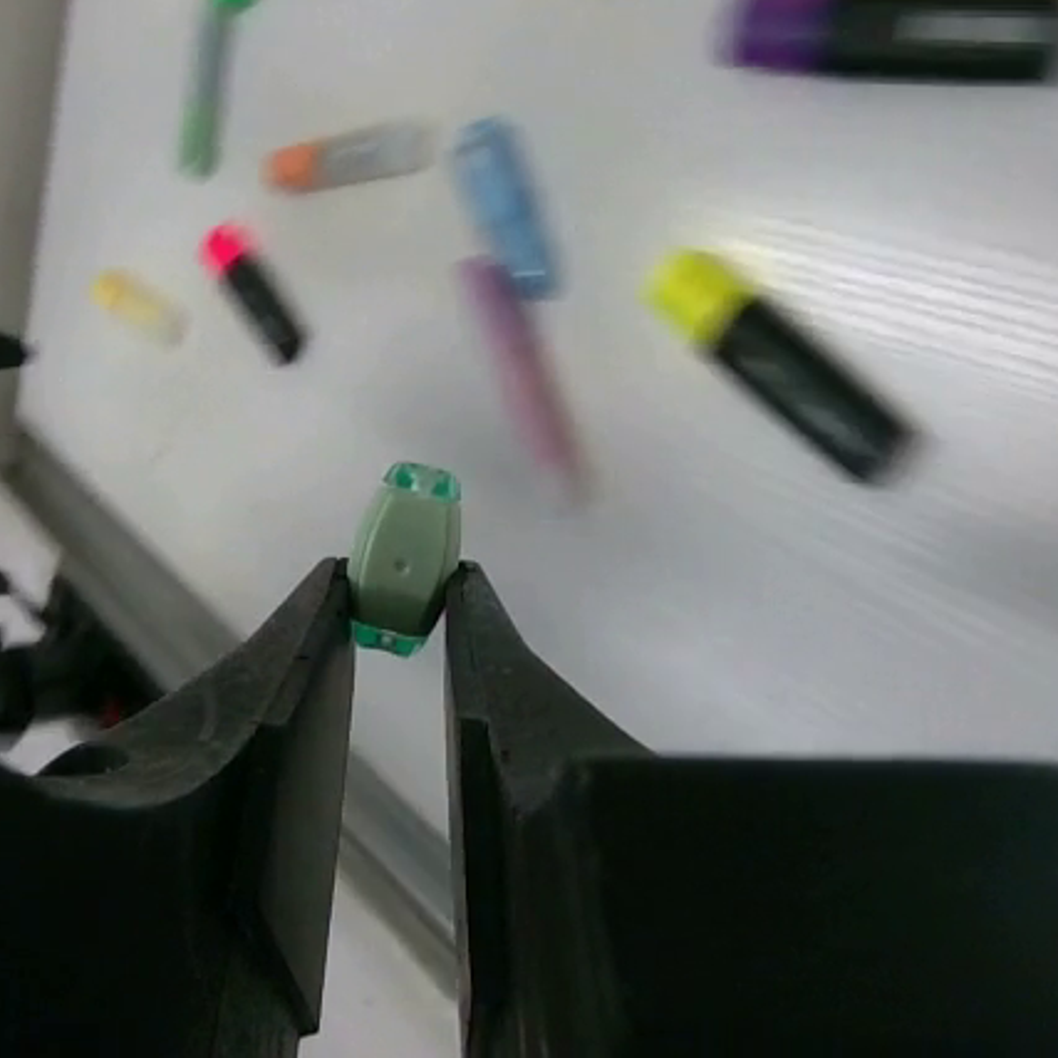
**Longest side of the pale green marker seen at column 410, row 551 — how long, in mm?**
28 mm.

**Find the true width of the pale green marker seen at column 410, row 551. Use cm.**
1.5 cm.

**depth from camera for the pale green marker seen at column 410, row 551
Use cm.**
13.8 cm.

